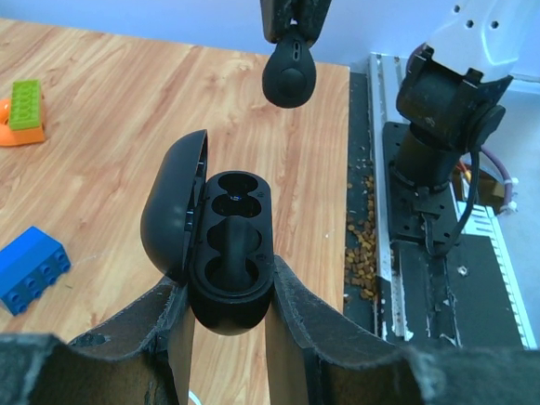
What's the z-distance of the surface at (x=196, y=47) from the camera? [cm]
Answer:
66.9 cm.
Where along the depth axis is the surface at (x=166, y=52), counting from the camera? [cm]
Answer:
65.0 cm.
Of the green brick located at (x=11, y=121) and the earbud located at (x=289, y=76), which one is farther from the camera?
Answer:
The green brick.
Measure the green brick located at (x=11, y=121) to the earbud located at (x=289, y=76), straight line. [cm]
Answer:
44.8 cm.
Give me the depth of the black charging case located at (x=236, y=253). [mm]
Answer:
112 mm.
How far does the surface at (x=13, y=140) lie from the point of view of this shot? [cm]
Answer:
44.9 cm.
